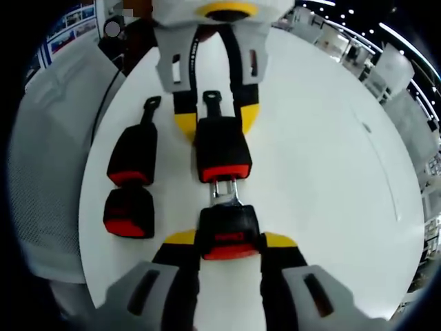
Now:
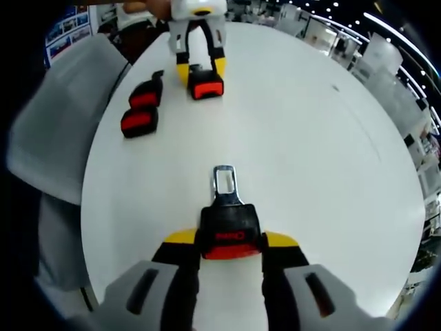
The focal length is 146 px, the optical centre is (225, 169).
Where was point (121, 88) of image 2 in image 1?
[107, 121]
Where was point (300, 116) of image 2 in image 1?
[338, 201]
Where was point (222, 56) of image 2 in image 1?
[255, 102]
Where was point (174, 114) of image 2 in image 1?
[177, 206]
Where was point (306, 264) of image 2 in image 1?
on the gripper
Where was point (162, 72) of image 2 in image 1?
[158, 100]
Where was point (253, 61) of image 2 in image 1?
[284, 89]
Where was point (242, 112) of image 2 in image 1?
[273, 208]
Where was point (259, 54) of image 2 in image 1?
[288, 75]
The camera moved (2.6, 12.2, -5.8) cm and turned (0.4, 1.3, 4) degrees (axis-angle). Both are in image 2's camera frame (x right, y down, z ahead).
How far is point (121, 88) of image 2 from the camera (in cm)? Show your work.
Same point in image 1: (107, 121)
Lens distortion: too large to triangulate
Estimated depth ≈ 23.9 cm
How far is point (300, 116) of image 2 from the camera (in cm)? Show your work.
Same point in image 1: (338, 201)
Lens distortion: too large to triangulate
Estimated depth ≈ 21.1 cm
